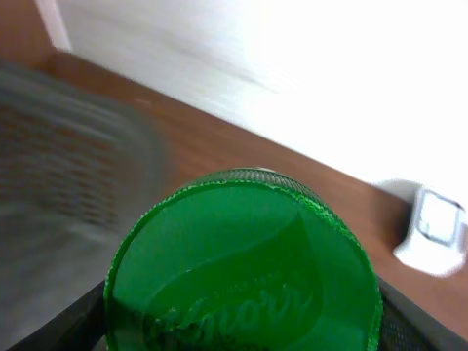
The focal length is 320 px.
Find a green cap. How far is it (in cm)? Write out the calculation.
Location: (241, 274)
Edges: (113, 259), (367, 259)
Apparent span = 367 - 113 = 254 px
Real span ≈ 5.9 cm
Depth = focal length · real span / apparent span = 320 · 5.9 / 254 = 7.4 cm
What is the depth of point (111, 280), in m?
0.07
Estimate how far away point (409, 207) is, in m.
0.65
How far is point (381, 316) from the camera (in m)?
0.07
